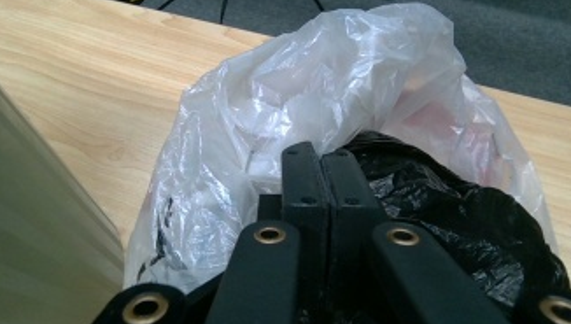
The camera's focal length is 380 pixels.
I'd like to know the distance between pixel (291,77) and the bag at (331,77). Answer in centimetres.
1.3 cm.
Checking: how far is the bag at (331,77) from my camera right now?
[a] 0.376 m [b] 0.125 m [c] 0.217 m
[b] 0.125 m
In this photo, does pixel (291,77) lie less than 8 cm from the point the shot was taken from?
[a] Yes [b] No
[b] No
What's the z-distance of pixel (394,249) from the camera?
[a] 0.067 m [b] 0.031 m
[a] 0.067 m
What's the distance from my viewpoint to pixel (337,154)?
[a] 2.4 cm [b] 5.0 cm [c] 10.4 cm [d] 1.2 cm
[c] 10.4 cm
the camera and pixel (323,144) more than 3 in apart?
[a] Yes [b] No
[a] Yes
